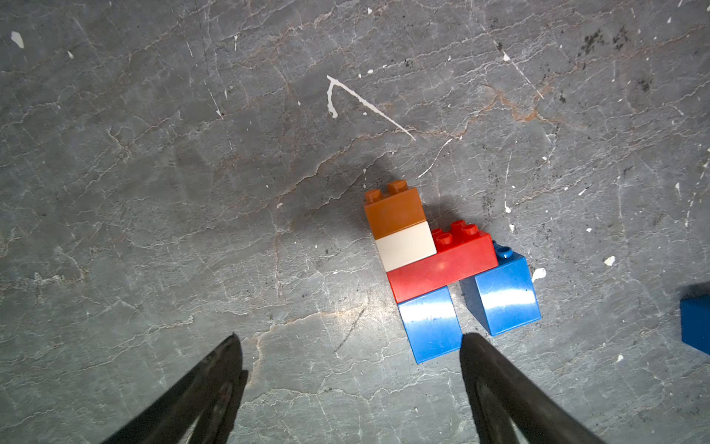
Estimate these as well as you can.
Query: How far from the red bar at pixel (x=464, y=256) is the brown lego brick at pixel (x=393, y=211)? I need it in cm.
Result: 4.8 cm
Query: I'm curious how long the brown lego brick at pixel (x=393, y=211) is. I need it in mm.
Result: 31 mm
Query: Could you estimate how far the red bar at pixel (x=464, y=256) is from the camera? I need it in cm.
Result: 14.3 cm
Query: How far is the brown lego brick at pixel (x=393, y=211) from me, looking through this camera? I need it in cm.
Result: 13.9 cm
